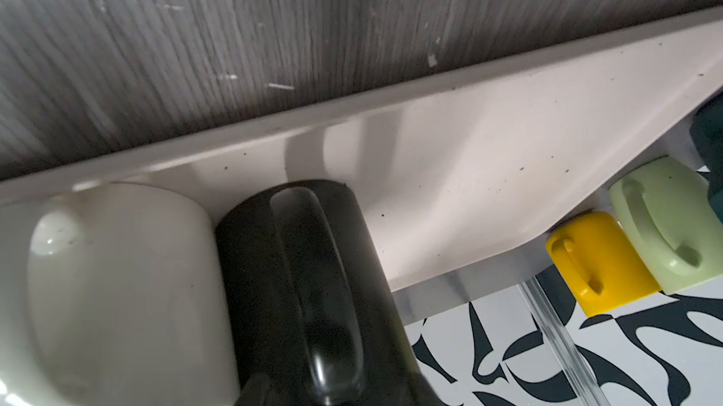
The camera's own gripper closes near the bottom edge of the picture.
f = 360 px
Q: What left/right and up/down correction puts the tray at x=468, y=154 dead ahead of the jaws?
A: Right by 7.7 centimeters / up by 1.5 centimeters
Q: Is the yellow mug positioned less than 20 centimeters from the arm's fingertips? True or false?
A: False
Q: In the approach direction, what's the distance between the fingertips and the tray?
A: About 12.5 centimeters
